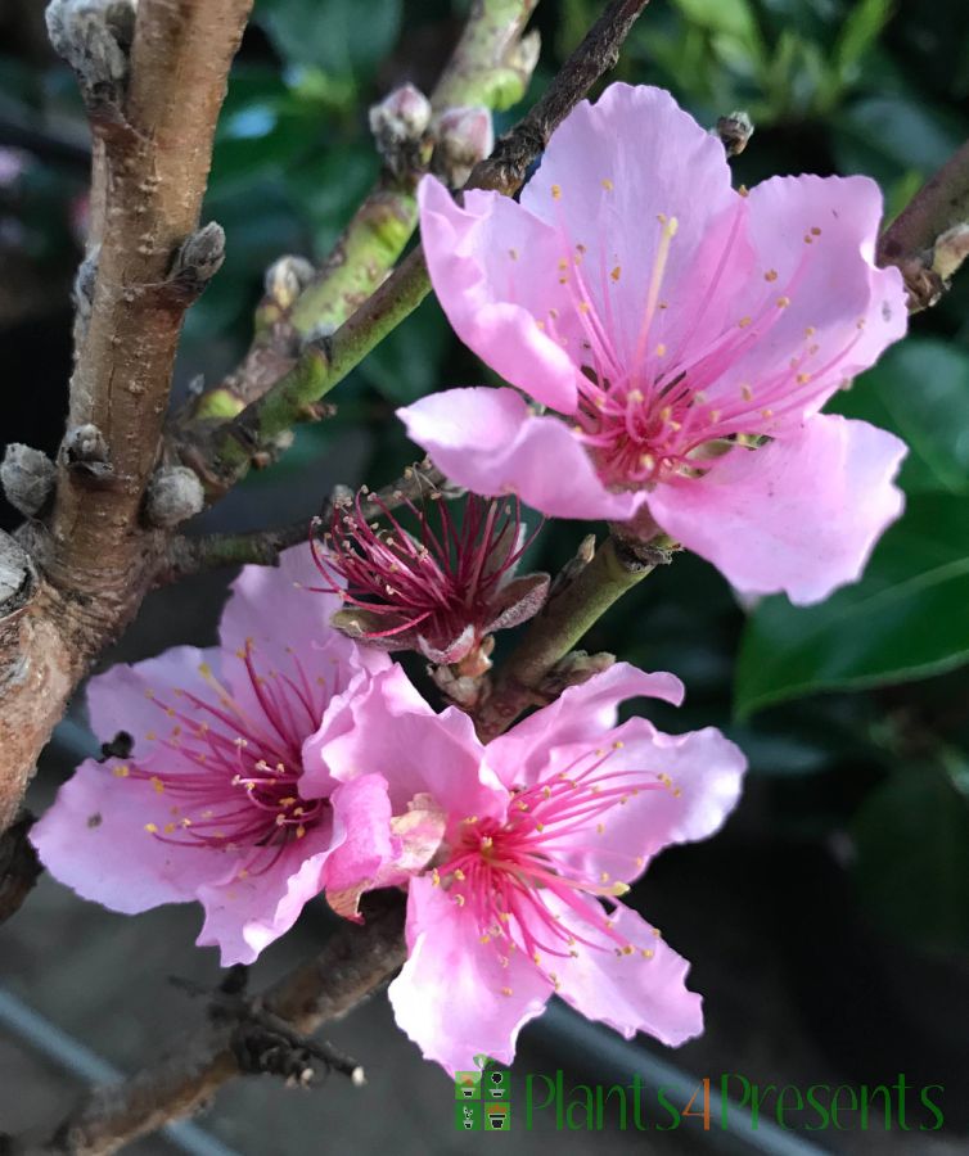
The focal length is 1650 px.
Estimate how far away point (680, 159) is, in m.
0.11
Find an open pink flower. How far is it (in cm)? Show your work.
Position in the image: (670, 347)
Opposite edges: (423, 181), (886, 524)
Apparent span = √((886 - 423)² + (524 - 181)²) = 576 px
True span ≈ 3.9 cm
Distance from the camera = focal length × true span / apparent span = 1650 × 3.9 / 576 = 11.2 cm
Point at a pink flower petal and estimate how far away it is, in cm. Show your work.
Position in the image: (629, 199)
Opposite edges: (623, 359), (636, 86)
Apparent span = √((636 - 623)² + (359 - 86)²) = 273 px
True span ≈ 1.9 cm
Distance from the camera = focal length × true span / apparent span = 1650 × 1.9 / 273 = 11.5 cm
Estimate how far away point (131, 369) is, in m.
0.11
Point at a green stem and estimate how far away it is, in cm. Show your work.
Position in the image: (558, 633)
Opposite edges: (478, 734), (630, 549)
Apparent span = √((630 - 478)² + (734 - 549)²) = 239 px
True span ≈ 1.7 cm
Distance from the camera = focal length × true span / apparent span = 1650 × 1.7 / 239 = 11.7 cm
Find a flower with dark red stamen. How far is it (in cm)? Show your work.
Position in the image: (539, 856)
Opposite edges: (512, 1056), (535, 713)
Apparent span = √((535 - 512)² + (1056 - 713)²) = 344 px
True span ≈ 2.6 cm
Distance from the camera = focal length × true span / apparent span = 1650 × 2.6 / 344 = 12.5 cm
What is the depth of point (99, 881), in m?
0.13
